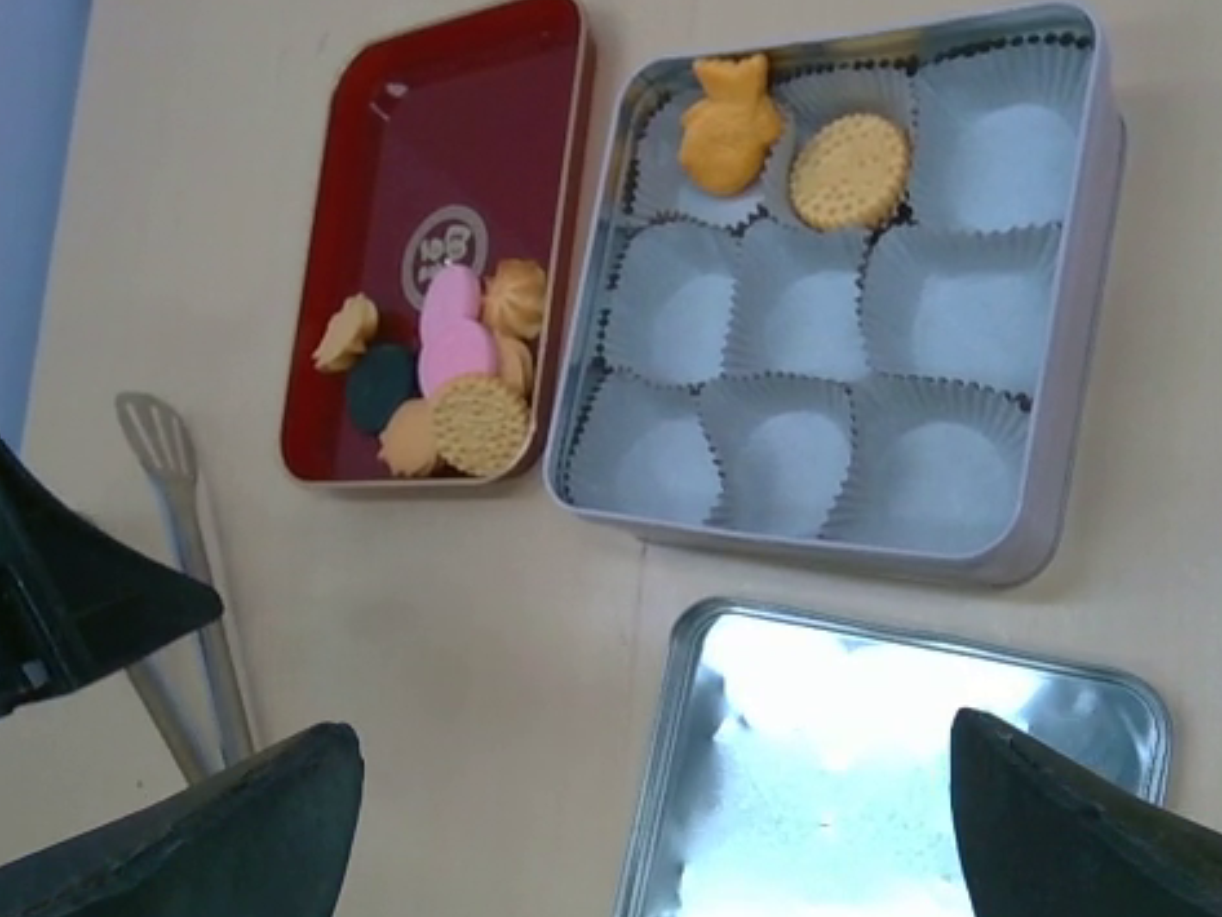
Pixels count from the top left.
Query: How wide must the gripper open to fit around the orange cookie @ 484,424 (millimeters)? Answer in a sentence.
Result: The real-world width of the orange cookie @ 484,424 is close to 43 millimeters.
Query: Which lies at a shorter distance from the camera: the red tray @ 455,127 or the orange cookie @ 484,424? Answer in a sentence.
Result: When the red tray @ 455,127 and the orange cookie @ 484,424 are compared by distance to the camera, the closer is the orange cookie.
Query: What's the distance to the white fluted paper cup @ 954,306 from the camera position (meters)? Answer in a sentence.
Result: In camera coordinates, the white fluted paper cup @ 954,306 has a depth of 0.370 meters.
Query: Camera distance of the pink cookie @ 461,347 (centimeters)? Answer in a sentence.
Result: From the viewpoint of this photo, the pink cookie @ 461,347 is 45.9 centimeters away.
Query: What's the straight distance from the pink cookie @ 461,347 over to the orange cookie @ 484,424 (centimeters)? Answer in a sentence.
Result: The real-world distance between the pink cookie @ 461,347 and the orange cookie @ 484,424 is approximately 4.0 centimeters.
